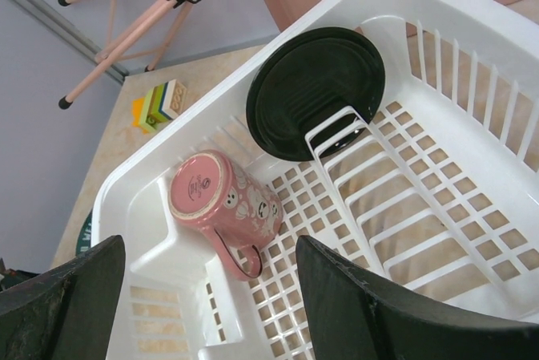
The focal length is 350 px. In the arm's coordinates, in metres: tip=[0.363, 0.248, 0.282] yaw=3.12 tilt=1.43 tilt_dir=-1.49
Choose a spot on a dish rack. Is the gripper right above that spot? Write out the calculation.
Dish rack: pixel (430, 202)
Spot straight below the gripper: (362, 326)
Offset right in the picture: about 0.088 m
Offset up in the picture: about 0.105 m
Picture right, in the arm's axes = (cos(yaw), sin(yaw)) = (cos(3.12), sin(3.12)) = (-1.000, 0.022)
Picture up, in the arm's axes = (-sin(yaw), cos(yaw)) = (-0.022, -1.000)
Move = offset right * picture right + offset up * picture up = 0.088 * (-1.000, 0.022) + 0.105 * (-0.022, -1.000) = (-0.090, -0.103) m
Goal = tip + move = (0.363, 0.248) + (-0.090, -0.103) = (0.273, 0.145) m
Distance to move = sqrt((-0.090)^2 + (-0.103)^2) = 0.137 m
Lined up (within 0.02 m)? 0.137 >= 0.02, so no
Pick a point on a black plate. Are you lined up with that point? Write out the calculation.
Black plate: pixel (319, 76)
Spot straight below the gripper: (362, 326)
Offset right in the picture: about 0.029 m (measured parallel to the ground, though from here the point appears left of the landing spot)
Offset up in the picture: about 0.227 m
Picture right, in the arm's axes = (cos(yaw), sin(yaw)) = (cos(3.12), sin(3.12)) = (-1.000, 0.022)
Picture up, in the arm's axes = (-sin(yaw), cos(yaw)) = (-0.022, -1.000)
Move = offset right * picture right + offset up * picture up = 0.029 * (-1.000, 0.022) + 0.227 * (-0.022, -1.000) = (-0.034, -0.226) m
Goal = tip + move = (0.363, 0.248) + (-0.034, -0.226) = (0.329, 0.022) m
Distance to move = sqrt((-0.034)^2 + (-0.226)^2) = 0.229 m
Lined up (within 0.02 m)? 0.229 >= 0.02, so no
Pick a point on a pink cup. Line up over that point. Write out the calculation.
Pink cup: pixel (223, 204)
Spot straight below the gripper: (362, 326)
Offset right in the picture: about -0.083 m
Offset up in the picture: about 0.106 m
Picture right, in the arm's axes = (cos(yaw), sin(yaw)) = (cos(3.12), sin(3.12)) = (-1.000, 0.022)
Picture up, in the arm's axes = (-sin(yaw), cos(yaw)) = (-0.022, -1.000)
Move = offset right * picture right + offset up * picture up = -0.083 * (-1.000, 0.022) + 0.106 * (-0.022, -1.000) = (0.081, -0.108) m
Goal = tip + move = (0.363, 0.248) + (0.081, -0.108) = (0.444, 0.140) m
Distance to move = sqrt(0.081^2 + (-0.108)^2) = 0.135 m
Lined up to begin with (within 0.02 m)? 0.135 >= 0.02, so no
